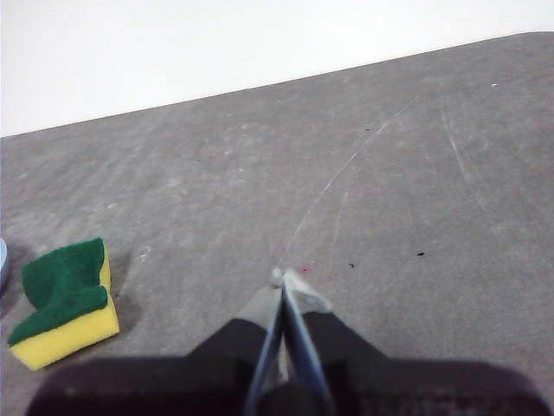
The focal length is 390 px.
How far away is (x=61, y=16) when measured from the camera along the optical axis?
26.78 inches

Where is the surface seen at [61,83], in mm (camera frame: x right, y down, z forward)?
(-419, -233, 741)

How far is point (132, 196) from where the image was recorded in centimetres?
47.3

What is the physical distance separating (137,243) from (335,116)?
0.322 m

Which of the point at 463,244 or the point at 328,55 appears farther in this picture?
the point at 328,55

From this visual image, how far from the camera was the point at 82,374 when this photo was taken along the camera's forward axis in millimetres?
54

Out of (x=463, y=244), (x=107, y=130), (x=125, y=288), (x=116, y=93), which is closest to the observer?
(x=463, y=244)

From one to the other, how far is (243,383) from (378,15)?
743 mm

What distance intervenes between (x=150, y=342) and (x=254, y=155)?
281 millimetres

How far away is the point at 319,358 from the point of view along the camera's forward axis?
0.079 m

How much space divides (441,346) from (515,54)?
1.881ft

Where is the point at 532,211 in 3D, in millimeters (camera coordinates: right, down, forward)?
(200, 4, 316)

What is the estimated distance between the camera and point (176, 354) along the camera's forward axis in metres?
0.268

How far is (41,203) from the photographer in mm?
504

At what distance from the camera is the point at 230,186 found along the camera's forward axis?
1.461 ft

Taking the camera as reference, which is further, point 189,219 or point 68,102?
point 68,102

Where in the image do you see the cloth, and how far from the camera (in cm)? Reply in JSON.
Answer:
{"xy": [66, 298], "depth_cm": 28.4}

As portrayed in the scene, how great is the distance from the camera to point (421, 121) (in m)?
0.489
